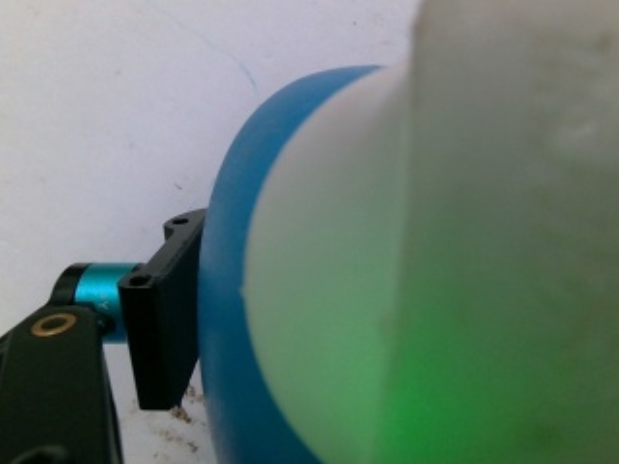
The depth at pixel column 173, row 198 is 0.220 metres.
As far as I can tell, pixel column 37, row 49 is 0.232 metres from the camera.
The z-distance from the camera to pixel column 113, row 194 is 0.220 metres.
The distance from the camera to pixel column 74, row 93 is 0.228 metres.
The distance between the camera and pixel column 169, row 47 comes out to 0.234 metres.
Along the camera's viewing axis, pixel column 86, row 211 is 0.218 metres out.
A string stretched from pixel column 37, row 49 to pixel column 86, row 211 would measure 0.098 metres.
The z-distance from the camera to pixel column 31, row 238 is 0.215 metres.
